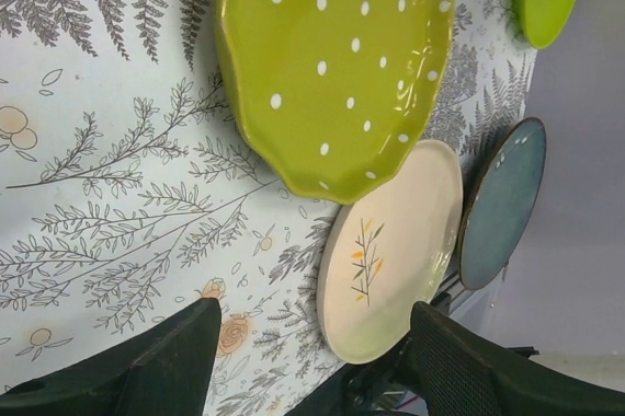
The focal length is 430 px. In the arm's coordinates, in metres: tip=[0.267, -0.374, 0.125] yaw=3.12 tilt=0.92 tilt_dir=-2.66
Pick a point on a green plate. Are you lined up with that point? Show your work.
Green plate: pixel (332, 73)
Spot straight below the gripper: (151, 227)
Offset right in the picture ≈ 0.116 m
Offset up in the picture ≈ 0.065 m
Picture right, in the arm's axes = (cos(yaw), sin(yaw)) = (cos(3.12), sin(3.12)) = (-1.000, 0.022)
Picture up, in the arm's axes = (-sin(yaw), cos(yaw)) = (-0.022, -1.000)
Move = offset right × picture right + offset up × picture up = 0.116 × (-1.000, 0.022) + 0.065 × (-0.022, -1.000) = (-0.117, -0.062) m
Target = tip + move = (0.267, -0.374) + (-0.117, -0.062) = (0.150, -0.436) m
Distance to move = √((-0.117)² + (-0.062)²) = 0.132 m
Lined up (within 0.02 m)? 0.132 ≥ 0.02, so no
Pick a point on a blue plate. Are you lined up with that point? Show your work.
Blue plate: pixel (503, 194)
Spot straight below the gripper: (151, 227)
Offset right in the picture ≈ 0.429 m
Offset up in the picture ≈ -0.087 m (measured in the arm's xy plane; from this camera angle, the point appears above the landing spot)
Picture right, in the arm's axes = (cos(yaw), sin(yaw)) = (cos(3.12), sin(3.12)) = (-1.000, 0.022)
Picture up, in the arm's axes = (-sin(yaw), cos(yaw)) = (-0.022, -1.000)
Move = offset right × picture right + offset up × picture up = 0.429 × (-1.000, 0.022) + (-0.087) × (-0.022, -1.000) = (-0.427, 0.096) m
Target = tip + move = (0.267, -0.374) + (-0.427, 0.096) = (-0.160, -0.278) m
Distance to move = √((-0.427)² + 0.096²) = 0.438 m
Lined up (within 0.02 m)? 0.438 ≥ 0.02, so no
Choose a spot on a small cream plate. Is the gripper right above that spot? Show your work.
Small cream plate: pixel (391, 242)
Spot straight below the gripper: (151, 227)
Offset right in the picture ≈ 0.206 m
Offset up in the picture ≈ -0.078 m
Picture right, in the arm's axes = (cos(yaw), sin(yaw)) = (cos(3.12), sin(3.12)) = (-1.000, 0.022)
Picture up, in the arm's axes = (-sin(yaw), cos(yaw)) = (-0.022, -1.000)
Move = offset right × picture right + offset up × picture up = 0.206 × (-1.000, 0.022) + (-0.078) × (-0.022, -1.000) = (-0.204, 0.083) m
Target = tip + move = (0.267, -0.374) + (-0.204, 0.083) = (0.063, -0.291) m
Distance to move = √((-0.204)² + 0.083²) = 0.220 m
Lined up (within 0.02 m)? 0.220 ≥ 0.02, so no
